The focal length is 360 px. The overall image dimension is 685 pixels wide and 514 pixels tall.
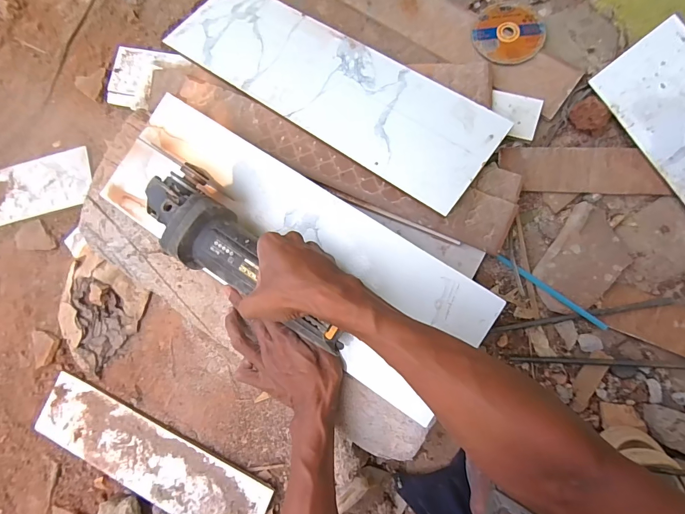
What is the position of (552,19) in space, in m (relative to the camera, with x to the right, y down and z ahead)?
(0.298, -0.336, 0.513)

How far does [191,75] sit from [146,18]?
0.696 feet

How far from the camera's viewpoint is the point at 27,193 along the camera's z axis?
2.033 feet

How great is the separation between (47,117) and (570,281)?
0.884 m

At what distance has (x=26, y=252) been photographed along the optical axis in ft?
2.000

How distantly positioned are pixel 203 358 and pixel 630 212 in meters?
0.642

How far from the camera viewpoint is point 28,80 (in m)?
0.658

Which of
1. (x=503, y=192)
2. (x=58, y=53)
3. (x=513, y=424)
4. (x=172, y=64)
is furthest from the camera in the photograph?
(x=58, y=53)

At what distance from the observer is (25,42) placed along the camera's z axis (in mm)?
666

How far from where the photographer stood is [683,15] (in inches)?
16.10

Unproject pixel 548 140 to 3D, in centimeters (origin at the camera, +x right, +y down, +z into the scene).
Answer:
(29.0, -16.3, 50.5)

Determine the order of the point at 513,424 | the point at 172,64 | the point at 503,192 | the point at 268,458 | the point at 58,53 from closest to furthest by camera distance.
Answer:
the point at 513,424 < the point at 503,192 < the point at 268,458 < the point at 172,64 < the point at 58,53

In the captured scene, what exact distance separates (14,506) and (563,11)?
112.0 cm

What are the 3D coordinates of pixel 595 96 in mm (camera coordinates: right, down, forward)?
(335, -211, 475)

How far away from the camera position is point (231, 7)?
56.3 centimetres

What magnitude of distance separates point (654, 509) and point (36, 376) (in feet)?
2.527

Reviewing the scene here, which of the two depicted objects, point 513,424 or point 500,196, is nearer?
point 513,424

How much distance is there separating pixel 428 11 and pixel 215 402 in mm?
663

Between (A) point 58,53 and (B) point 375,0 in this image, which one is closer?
(B) point 375,0

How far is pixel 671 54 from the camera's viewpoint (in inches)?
16.58

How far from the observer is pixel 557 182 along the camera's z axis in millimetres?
491

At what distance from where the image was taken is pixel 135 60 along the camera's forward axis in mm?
615
